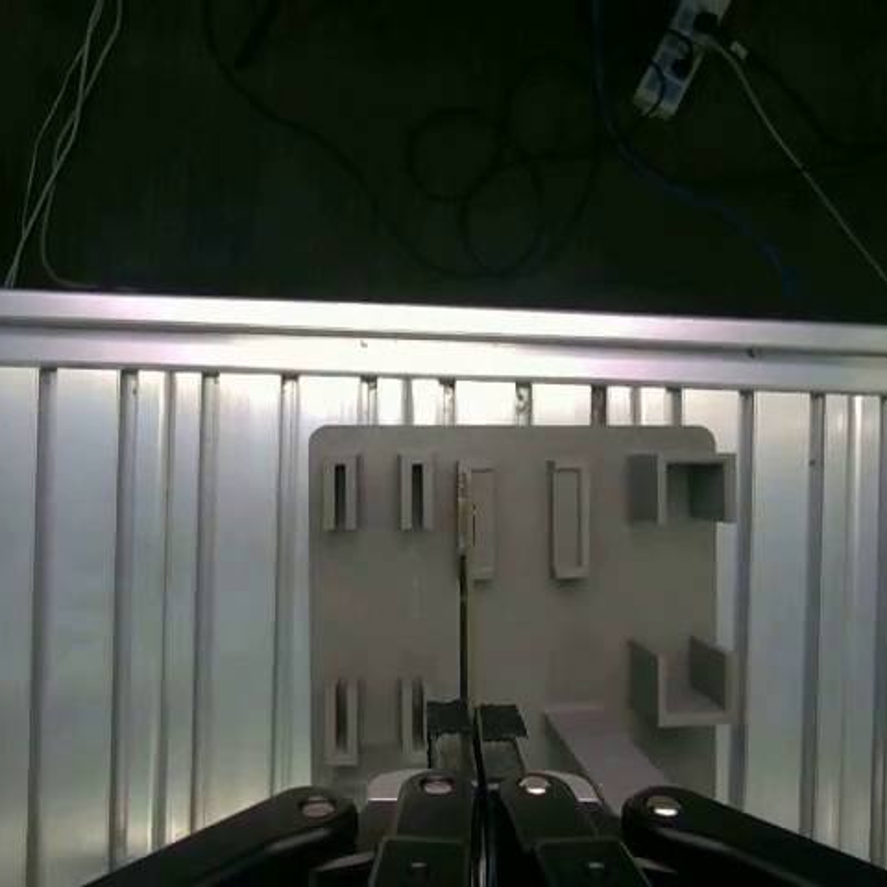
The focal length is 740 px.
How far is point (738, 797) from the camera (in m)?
0.385
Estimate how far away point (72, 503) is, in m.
0.363
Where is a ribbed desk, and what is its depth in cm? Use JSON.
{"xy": [78, 557], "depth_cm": 36.2}
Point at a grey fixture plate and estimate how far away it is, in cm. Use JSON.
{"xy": [520, 647], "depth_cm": 36.9}
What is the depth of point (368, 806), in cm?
11.3
